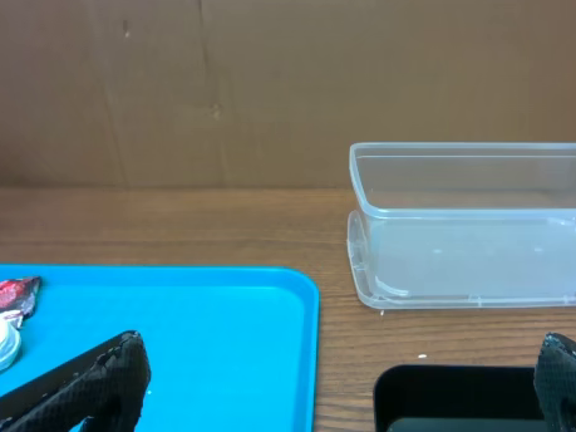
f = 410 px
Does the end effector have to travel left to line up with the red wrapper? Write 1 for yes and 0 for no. 1
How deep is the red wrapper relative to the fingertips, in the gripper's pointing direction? 0.218 metres
